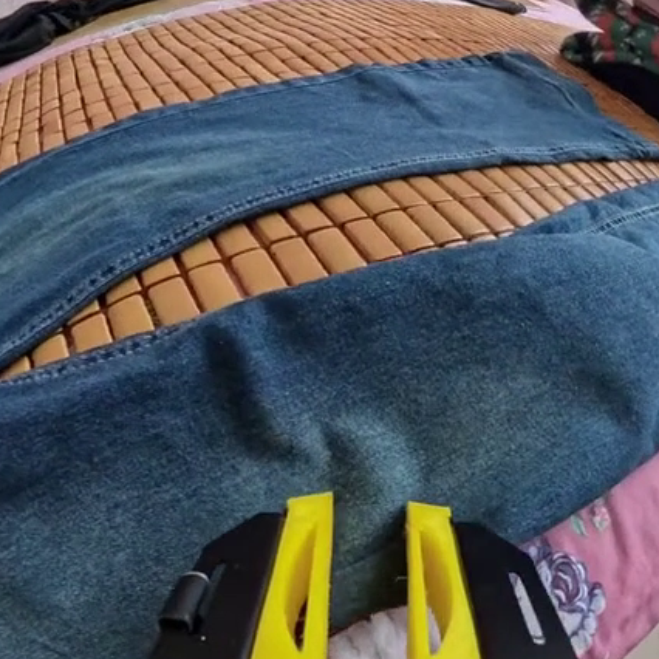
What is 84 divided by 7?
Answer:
84 divided by 7 is 12.
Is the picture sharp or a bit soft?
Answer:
A bit soft, but clear enough
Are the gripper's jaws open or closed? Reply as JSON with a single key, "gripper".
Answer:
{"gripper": "open"}
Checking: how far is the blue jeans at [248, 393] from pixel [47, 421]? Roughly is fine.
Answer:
8 cm
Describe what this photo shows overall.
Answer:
A pair of blue jeans lies spread across a brown mat made of small rectangular tiles. Pink fabric with a floral print shows at the lower right, and some dark items lie near the top corners. A black and yellow gripper reaches in from the bottom of the view.
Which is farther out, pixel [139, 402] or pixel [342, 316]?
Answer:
pixel [342, 316]
